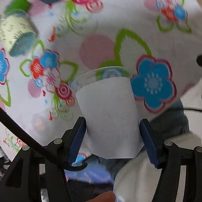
Please compute the straight-line distance between the white paper sleeve seen at [111, 119] and the flowered table seen at [129, 16].
[A] 12.5 in
[B] 6.6 in
Answer: [B]
Between the white paper sleeve seen at [111, 119] and the flowered table seen at [129, 16], which is further from where the shot was taken?
[A] the white paper sleeve
[B] the flowered table
Answer: [B]
How wide is the white paper sleeve seen at [111, 119] where the fingers would close on it?
[A] 2.2 in
[B] 3.3 in
Answer: [A]
